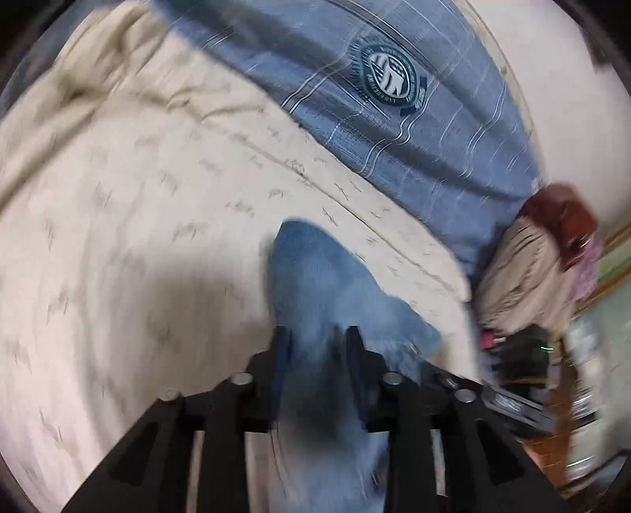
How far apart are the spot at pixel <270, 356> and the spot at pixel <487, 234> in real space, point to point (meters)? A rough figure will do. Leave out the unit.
0.67
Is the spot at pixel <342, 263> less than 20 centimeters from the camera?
yep
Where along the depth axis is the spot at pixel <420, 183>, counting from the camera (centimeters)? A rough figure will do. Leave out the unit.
41
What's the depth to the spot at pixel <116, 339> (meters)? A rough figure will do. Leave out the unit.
0.10
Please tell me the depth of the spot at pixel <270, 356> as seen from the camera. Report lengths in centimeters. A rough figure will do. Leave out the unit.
10
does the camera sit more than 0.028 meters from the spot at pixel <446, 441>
yep
